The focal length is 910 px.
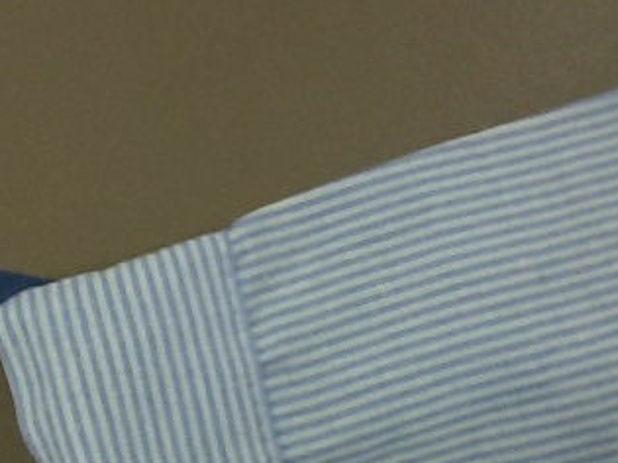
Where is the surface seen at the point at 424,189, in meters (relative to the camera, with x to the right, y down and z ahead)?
(0.021, -0.007, 0.171)

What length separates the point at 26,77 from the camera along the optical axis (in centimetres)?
16.0

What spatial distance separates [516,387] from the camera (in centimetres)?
16.7

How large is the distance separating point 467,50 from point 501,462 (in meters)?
0.076

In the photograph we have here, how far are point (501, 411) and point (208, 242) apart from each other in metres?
0.060

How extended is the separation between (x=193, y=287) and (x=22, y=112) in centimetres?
4.3

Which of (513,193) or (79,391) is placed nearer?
(79,391)

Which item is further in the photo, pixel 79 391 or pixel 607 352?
pixel 607 352

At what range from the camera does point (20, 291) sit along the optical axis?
0.505 ft

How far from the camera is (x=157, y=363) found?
15.3cm

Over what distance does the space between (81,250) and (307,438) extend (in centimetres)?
5.1

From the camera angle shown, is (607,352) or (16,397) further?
(607,352)

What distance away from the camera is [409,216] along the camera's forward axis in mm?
169

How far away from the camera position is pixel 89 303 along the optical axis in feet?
0.503

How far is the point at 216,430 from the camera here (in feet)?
0.503

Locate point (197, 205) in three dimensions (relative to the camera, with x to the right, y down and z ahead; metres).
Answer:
(-0.020, -0.005, 0.163)

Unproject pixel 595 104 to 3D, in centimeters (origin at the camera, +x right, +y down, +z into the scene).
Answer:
(5.3, -2.3, 18.1)

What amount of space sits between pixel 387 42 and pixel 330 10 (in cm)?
1.2

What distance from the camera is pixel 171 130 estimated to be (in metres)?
0.164

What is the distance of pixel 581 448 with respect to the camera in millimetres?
168
